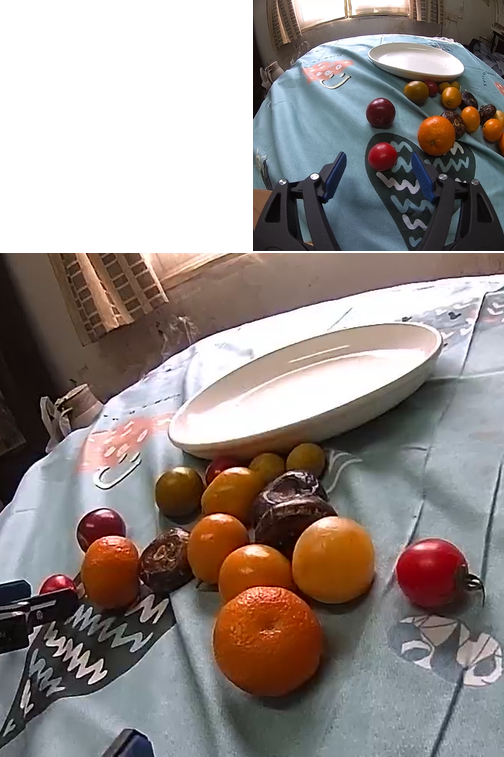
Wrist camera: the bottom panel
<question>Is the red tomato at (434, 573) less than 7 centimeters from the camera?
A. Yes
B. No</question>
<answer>B. No</answer>
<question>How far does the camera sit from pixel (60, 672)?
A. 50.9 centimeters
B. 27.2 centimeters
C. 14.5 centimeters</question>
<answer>B. 27.2 centimeters</answer>
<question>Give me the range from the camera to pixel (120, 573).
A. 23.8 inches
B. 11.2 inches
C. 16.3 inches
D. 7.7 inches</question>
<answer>B. 11.2 inches</answer>
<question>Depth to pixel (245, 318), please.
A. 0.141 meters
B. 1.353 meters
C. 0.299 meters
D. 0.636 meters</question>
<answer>B. 1.353 meters</answer>
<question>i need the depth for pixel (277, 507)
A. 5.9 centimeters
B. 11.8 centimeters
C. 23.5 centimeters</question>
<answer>C. 23.5 centimeters</answer>
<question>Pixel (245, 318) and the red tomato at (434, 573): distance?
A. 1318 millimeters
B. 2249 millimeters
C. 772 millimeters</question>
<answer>A. 1318 millimeters</answer>
